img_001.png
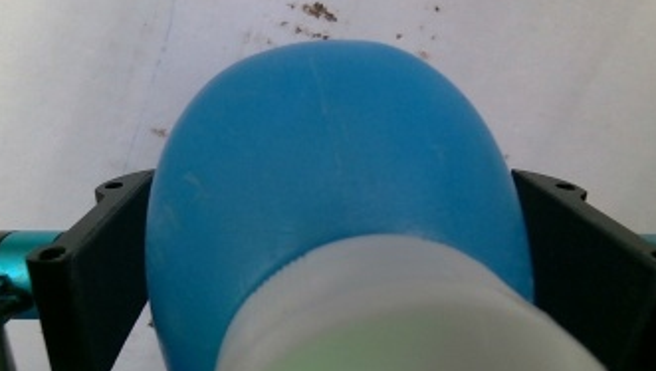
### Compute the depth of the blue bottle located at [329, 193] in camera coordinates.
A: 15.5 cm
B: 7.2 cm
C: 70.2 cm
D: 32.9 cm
B

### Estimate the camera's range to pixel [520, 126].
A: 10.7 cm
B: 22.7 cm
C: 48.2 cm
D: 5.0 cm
B

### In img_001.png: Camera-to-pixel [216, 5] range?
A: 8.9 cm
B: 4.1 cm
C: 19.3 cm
C

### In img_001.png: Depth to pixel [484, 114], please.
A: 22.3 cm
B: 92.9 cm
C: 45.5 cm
A

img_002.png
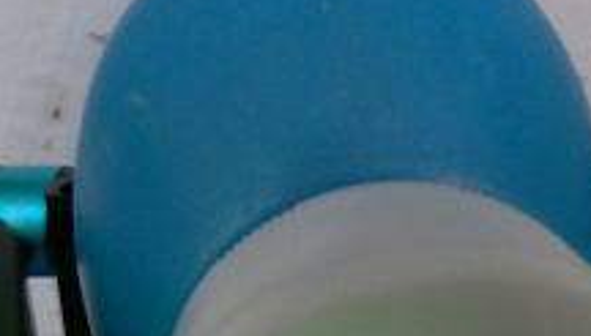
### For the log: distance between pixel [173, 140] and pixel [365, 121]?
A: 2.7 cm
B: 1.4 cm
A

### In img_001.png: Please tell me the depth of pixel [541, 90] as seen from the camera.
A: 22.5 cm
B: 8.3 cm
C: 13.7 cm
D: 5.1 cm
A

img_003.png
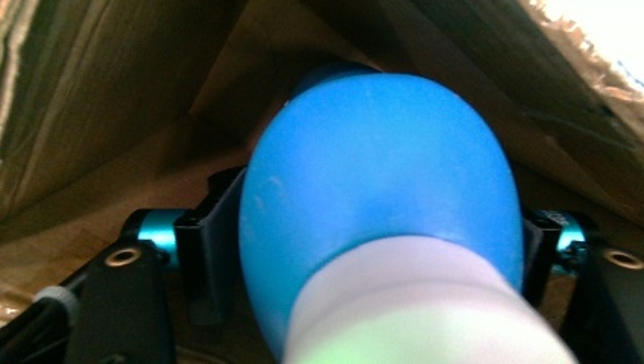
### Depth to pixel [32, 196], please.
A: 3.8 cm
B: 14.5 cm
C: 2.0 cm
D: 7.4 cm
D

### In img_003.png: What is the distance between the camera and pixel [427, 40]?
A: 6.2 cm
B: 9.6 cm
B

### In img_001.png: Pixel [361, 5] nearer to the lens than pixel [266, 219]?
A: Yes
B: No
B

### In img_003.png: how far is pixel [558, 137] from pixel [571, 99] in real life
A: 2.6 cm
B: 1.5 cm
A

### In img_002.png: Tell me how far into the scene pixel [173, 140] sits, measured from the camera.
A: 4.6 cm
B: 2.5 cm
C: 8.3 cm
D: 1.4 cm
C

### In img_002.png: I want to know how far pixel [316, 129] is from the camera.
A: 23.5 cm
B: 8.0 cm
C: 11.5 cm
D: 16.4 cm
B

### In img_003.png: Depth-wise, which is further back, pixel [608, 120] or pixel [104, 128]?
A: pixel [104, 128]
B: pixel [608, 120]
A

